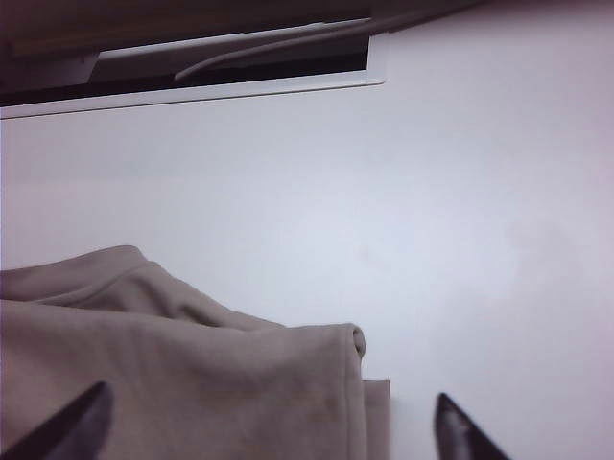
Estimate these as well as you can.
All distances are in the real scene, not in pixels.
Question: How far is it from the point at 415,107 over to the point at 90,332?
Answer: about 9.5 inches

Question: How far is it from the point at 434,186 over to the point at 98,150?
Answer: about 10.0 inches

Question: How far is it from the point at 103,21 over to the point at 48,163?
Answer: about 5.5 inches

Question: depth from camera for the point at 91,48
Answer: about 15.8 inches

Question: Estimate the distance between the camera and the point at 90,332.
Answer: about 10.3 inches

